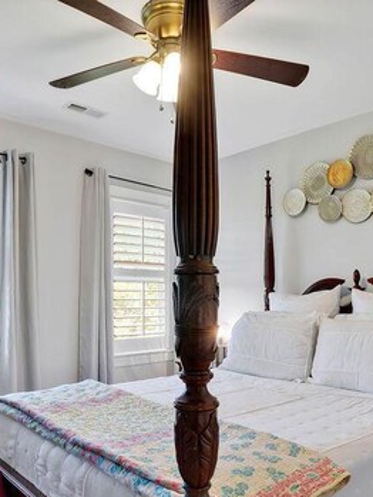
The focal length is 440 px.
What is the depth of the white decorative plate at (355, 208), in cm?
324.2
